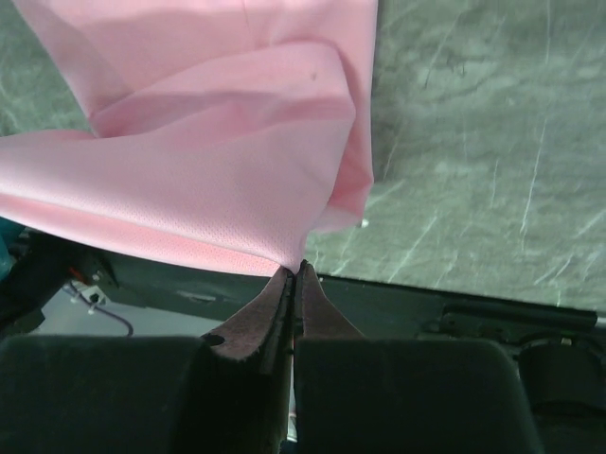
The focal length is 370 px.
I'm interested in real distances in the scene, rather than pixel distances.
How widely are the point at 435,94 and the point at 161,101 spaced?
0.605ft

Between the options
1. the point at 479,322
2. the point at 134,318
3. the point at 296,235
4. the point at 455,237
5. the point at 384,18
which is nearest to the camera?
the point at 296,235

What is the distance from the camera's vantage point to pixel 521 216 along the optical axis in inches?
10.20

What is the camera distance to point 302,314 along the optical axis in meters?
0.092

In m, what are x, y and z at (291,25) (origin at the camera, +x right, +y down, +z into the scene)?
(-0.011, -0.114, 0.210)

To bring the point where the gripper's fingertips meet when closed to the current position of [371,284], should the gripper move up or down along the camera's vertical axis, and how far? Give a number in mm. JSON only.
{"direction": "down", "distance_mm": 38}

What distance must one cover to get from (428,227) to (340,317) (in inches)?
8.61

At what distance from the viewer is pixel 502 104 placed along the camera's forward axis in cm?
21.3

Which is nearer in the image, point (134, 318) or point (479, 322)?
point (479, 322)

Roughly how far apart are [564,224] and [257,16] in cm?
24.2

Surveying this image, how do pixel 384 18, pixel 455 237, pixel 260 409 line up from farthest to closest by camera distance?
pixel 455 237, pixel 384 18, pixel 260 409

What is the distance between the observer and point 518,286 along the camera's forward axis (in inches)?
12.00

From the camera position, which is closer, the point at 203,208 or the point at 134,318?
the point at 203,208

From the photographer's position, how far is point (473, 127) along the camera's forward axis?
0.227 metres

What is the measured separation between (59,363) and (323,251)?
1.032ft

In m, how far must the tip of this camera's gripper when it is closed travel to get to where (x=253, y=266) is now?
0.020

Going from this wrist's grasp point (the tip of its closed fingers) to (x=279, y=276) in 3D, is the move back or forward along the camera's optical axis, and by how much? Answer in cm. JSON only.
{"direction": "back", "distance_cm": 2.4}

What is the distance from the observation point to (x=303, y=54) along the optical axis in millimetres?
213

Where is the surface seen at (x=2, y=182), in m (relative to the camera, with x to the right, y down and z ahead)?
(-0.139, -0.019, 0.166)

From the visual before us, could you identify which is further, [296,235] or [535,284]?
[535,284]

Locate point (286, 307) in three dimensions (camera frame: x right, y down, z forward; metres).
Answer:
(-0.006, 0.022, 0.098)

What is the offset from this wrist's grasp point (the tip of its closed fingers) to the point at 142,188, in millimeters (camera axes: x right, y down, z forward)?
(-66, -34, 8)

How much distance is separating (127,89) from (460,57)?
0.754ft

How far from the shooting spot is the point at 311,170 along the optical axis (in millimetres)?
179

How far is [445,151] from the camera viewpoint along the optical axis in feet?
0.798

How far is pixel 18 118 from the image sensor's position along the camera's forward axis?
341 millimetres

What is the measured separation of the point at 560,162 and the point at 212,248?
0.212 m
